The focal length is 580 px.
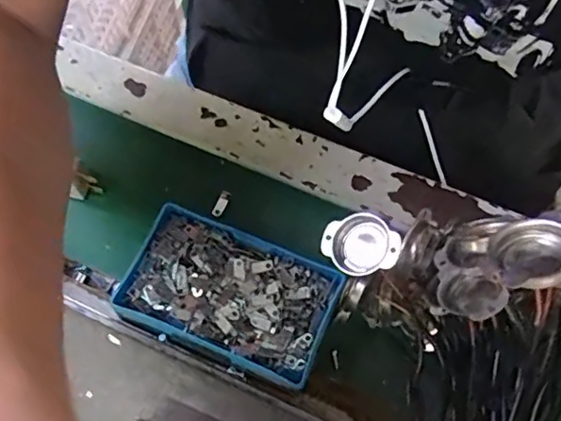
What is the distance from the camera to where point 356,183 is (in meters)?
0.374

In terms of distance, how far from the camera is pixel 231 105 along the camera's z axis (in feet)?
1.290

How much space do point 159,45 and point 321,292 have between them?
81.1cm

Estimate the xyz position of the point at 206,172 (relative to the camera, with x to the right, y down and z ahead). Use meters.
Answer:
(-0.048, -0.025, 0.377)

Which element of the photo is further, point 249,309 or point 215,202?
point 215,202

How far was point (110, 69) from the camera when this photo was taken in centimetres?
40.0

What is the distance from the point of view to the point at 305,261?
13.20 inches

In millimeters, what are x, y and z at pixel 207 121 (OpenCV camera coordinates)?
(-49, -60, 389)

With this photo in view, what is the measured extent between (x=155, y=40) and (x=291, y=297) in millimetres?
788

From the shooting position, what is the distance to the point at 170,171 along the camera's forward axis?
37.7 centimetres

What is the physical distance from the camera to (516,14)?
0.874 feet

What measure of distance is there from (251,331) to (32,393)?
199 mm

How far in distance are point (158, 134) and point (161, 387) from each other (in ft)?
0.540

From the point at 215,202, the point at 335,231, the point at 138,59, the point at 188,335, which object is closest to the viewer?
the point at 335,231

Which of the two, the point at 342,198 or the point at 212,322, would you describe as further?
the point at 342,198

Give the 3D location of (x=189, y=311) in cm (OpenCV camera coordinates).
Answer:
(-5.1, 5.8, 33.0)

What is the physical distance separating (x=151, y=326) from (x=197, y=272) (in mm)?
40

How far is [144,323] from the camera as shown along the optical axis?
32.0 cm

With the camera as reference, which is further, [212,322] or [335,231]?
[212,322]

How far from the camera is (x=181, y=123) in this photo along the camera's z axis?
0.389 meters

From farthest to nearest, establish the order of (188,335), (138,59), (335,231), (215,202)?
1. (138,59)
2. (215,202)
3. (188,335)
4. (335,231)

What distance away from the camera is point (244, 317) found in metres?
0.331

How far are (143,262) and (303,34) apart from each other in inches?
6.48
